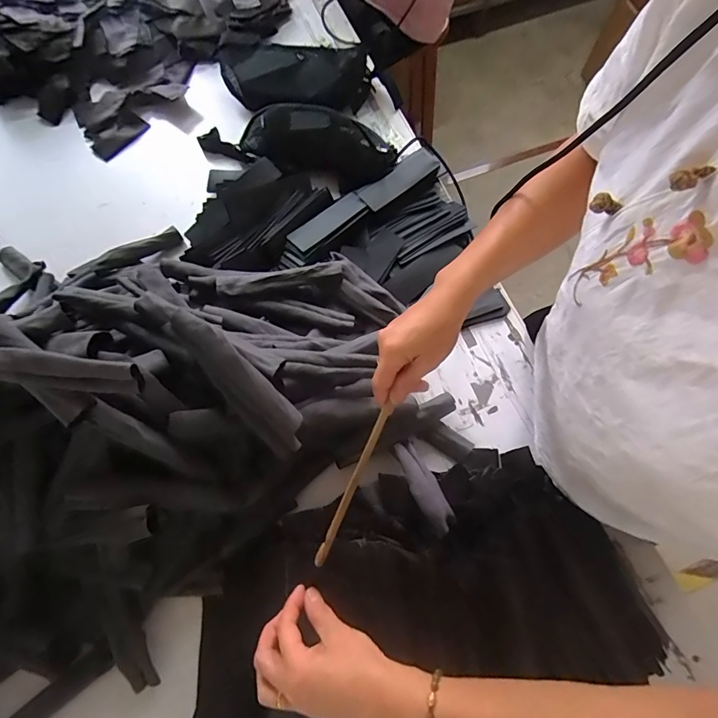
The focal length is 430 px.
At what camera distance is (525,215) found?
1.437 ft

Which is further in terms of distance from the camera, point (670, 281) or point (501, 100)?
point (501, 100)

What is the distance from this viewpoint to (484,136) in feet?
6.839

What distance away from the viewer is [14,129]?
0.886 m

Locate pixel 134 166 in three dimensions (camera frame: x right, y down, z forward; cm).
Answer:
(-45.2, -38.8, 87.0)

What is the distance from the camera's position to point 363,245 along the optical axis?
74.0 cm

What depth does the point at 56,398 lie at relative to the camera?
399 millimetres

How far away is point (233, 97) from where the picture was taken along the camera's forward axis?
0.871 metres

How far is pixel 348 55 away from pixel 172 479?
33.07 inches

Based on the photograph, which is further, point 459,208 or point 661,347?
point 459,208

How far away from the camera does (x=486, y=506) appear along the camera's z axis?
53.5cm

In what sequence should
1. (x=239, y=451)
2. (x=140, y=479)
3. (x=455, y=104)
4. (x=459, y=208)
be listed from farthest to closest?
(x=455, y=104) → (x=459, y=208) → (x=239, y=451) → (x=140, y=479)

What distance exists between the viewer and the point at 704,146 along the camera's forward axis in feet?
0.750

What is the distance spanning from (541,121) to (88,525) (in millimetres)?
2423

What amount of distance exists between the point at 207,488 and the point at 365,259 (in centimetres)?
43.2

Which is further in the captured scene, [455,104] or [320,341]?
[455,104]

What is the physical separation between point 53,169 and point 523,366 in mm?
945

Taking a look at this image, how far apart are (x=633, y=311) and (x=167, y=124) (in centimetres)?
95.3

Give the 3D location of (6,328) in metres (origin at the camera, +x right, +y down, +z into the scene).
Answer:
(-0.337, -0.029, 0.413)

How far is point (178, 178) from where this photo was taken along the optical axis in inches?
34.34

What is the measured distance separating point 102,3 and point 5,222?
1.859 feet

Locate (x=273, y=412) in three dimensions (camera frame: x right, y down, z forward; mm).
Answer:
(-99, 61, 500)

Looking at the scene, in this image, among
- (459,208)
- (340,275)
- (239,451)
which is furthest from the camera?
(459,208)
